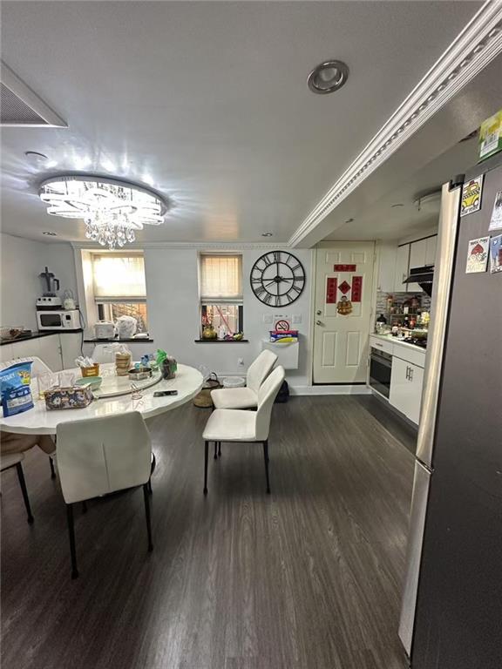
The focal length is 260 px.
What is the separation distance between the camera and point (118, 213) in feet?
6.37

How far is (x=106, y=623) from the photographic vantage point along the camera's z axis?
116cm

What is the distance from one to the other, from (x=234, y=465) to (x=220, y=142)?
7.72 ft

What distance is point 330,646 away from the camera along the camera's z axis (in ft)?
3.56

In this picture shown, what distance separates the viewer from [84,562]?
55.9 inches

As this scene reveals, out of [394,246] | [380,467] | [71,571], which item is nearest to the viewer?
[71,571]

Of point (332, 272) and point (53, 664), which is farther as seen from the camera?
point (332, 272)

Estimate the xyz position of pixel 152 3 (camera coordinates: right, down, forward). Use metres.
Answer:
(-0.26, -0.87, 0.67)

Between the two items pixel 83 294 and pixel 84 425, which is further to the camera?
pixel 83 294

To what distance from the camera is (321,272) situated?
380 cm

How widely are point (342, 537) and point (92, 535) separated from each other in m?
1.54

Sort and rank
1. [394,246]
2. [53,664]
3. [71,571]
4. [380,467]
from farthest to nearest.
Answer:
[394,246], [380,467], [71,571], [53,664]

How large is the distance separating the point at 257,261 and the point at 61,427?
10.4 ft

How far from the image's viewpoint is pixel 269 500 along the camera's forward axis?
1873 millimetres

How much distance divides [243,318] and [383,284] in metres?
2.11

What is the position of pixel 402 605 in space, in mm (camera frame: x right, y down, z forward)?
(632, 1135, 1073)

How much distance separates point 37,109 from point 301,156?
3.98ft

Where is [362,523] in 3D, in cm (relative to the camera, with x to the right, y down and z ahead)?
(73, 124, 168)

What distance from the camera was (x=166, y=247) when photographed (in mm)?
3793

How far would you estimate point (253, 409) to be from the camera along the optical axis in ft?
8.65

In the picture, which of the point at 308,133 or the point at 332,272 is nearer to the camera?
the point at 308,133

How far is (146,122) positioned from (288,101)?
0.62 meters

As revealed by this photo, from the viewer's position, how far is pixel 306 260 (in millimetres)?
3797
